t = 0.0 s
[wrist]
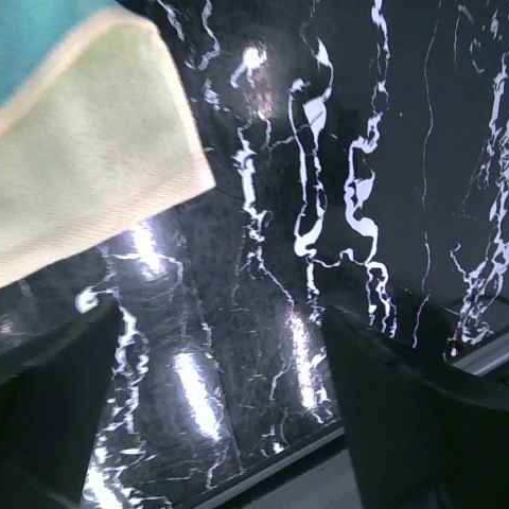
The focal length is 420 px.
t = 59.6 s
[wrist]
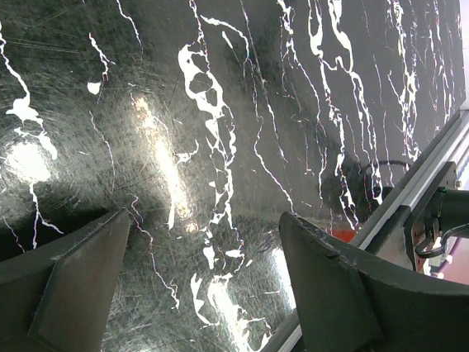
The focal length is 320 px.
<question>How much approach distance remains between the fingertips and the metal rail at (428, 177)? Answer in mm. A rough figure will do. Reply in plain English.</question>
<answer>About 207 millimetres, forward only.</answer>
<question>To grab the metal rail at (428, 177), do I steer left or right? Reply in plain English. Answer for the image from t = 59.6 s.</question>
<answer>Right, I think.</answer>
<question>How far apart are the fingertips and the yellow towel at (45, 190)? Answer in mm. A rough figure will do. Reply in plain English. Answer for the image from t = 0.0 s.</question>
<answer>The gap is 100 millimetres.</answer>
